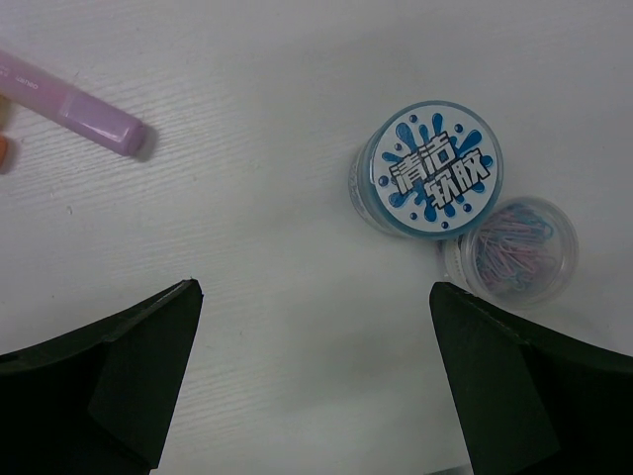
[request] Of the two upright gridlines in a rule-of-thirds overlay, which one, left or right, is more distant from the blue printed lid at pixel (436, 160)?
[reply] Left
[request] Which of the two gets the larger horizontal pixel coordinate, the blue printed lid at pixel (436, 160) or the pink highlighter at pixel (30, 86)?
[reply] The blue printed lid
